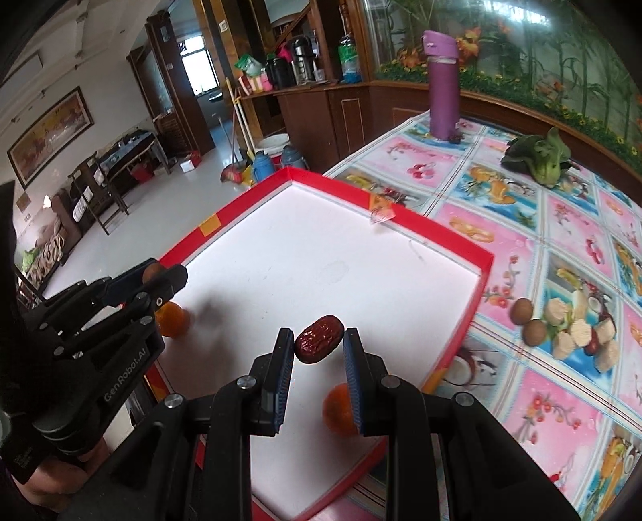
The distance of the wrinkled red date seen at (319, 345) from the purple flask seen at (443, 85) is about 47cm.
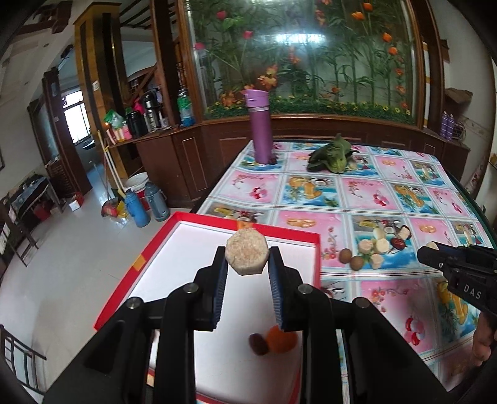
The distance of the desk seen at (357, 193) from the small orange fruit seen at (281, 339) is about 36cm.
